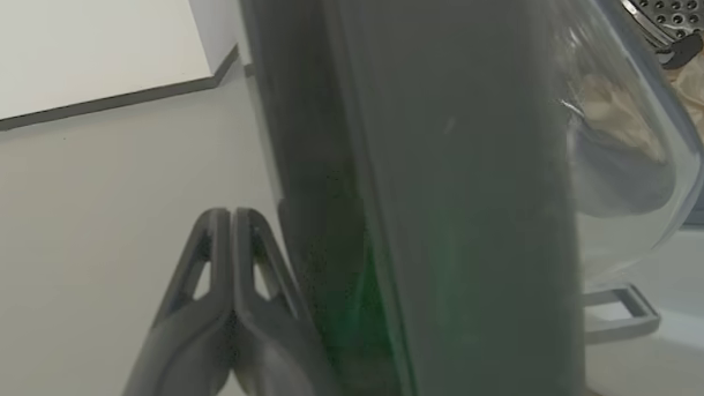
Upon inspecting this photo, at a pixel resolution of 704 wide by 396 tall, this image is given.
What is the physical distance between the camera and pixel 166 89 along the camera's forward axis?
191.2cm

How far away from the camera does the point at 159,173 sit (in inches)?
56.73

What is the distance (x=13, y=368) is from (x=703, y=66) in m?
0.991

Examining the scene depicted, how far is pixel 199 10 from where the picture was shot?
1.801 m

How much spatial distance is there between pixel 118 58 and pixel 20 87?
431 mm

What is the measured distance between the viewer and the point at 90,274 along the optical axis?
42.76 inches

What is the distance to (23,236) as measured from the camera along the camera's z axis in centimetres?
127.5

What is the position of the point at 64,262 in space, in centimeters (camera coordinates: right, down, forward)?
(-62.8, 14.5, 114.4)

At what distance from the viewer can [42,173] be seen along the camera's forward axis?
161.7cm

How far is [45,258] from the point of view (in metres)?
1.173

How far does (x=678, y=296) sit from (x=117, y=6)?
1.778m

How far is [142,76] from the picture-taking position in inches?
73.32

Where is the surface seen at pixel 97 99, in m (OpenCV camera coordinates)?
(-0.924, -0.360, 1.917)

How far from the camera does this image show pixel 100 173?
1.522 metres

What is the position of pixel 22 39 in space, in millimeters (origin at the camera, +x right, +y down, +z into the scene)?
(-1159, -565, 1793)
